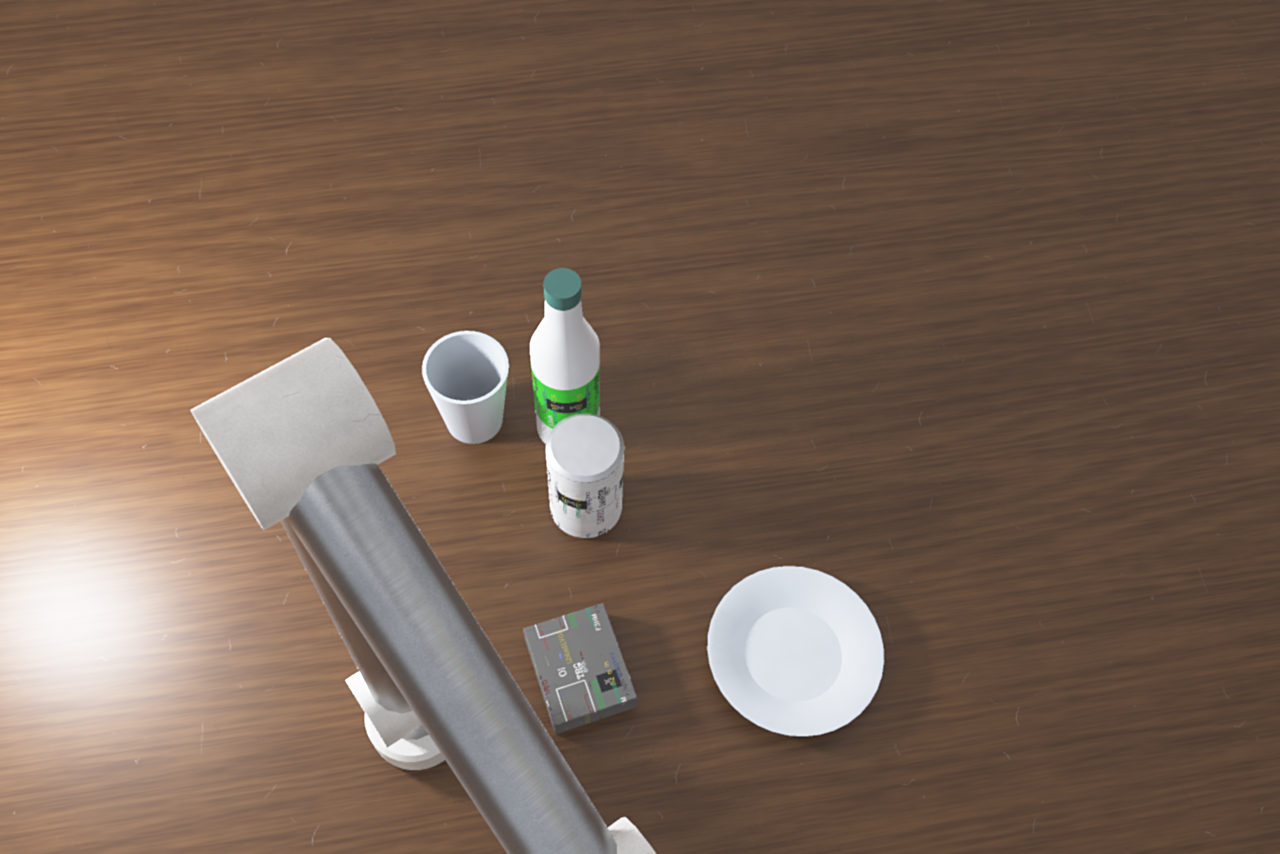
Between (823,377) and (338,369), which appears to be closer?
(338,369)

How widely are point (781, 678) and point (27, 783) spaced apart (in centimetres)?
62.9

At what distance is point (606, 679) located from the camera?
1032 millimetres

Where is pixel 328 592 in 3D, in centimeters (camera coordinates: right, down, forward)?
(-17.1, 9.1, 67.6)

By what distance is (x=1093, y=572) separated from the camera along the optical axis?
1.124 meters

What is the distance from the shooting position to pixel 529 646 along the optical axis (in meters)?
1.044

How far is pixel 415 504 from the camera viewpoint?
1.136 m

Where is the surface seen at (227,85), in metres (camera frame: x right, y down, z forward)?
(-0.463, -0.384, 1.380)

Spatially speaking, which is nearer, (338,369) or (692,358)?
(338,369)

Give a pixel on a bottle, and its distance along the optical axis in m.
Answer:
(564, 355), 1.032 m

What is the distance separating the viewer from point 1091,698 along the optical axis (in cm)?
106.6

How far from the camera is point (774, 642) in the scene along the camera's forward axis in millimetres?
1077

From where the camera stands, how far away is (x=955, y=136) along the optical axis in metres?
1.377

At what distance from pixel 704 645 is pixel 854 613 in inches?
5.32

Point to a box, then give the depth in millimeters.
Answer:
(580, 668), 1036 millimeters

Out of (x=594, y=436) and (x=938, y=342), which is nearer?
(x=594, y=436)

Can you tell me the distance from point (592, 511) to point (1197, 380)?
0.631 m

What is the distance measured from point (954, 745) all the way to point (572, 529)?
0.379 meters

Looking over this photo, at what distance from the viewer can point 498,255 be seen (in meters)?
1.277
